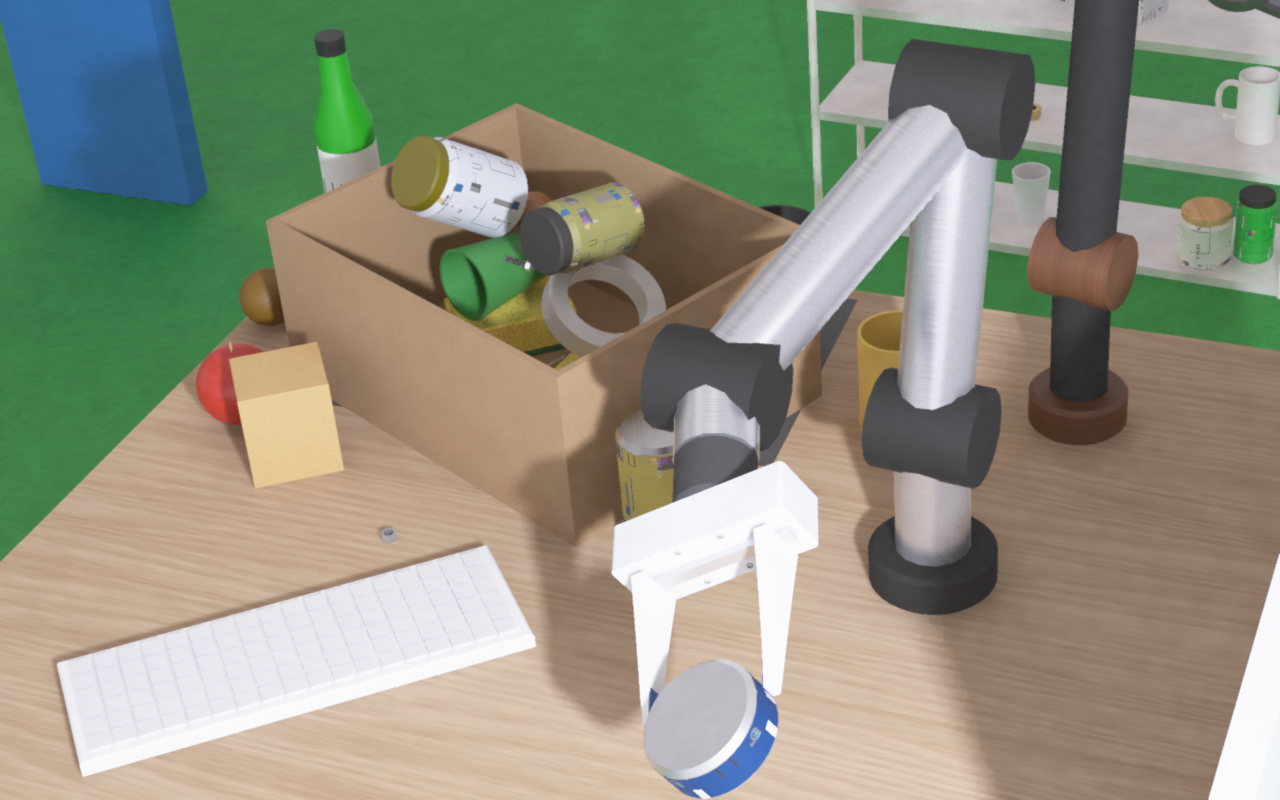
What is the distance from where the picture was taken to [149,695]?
1.77 m

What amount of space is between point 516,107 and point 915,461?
676 millimetres

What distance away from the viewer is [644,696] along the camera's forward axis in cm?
148.9

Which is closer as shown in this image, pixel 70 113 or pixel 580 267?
pixel 580 267

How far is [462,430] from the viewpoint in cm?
196.9

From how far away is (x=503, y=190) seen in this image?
211.2 cm

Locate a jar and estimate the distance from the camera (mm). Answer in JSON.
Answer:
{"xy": [582, 229], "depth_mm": 2017}

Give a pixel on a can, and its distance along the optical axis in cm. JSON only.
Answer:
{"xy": [710, 729], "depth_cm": 142.4}

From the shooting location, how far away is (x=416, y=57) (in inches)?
189.09

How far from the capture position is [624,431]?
72.15 inches

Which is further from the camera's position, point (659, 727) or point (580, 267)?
point (580, 267)

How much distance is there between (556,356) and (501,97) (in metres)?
2.53

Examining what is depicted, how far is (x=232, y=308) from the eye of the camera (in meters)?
4.00

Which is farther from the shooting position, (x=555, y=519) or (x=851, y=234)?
(x=555, y=519)

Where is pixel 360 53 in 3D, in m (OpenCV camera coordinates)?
(-0.591, -0.733, 4.841)

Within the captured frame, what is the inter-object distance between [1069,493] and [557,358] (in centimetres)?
50.9

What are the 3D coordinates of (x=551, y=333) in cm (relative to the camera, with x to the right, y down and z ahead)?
(-8.3, -6.3, 215.2)

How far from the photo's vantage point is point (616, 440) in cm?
183.1

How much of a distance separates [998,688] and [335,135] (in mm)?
932
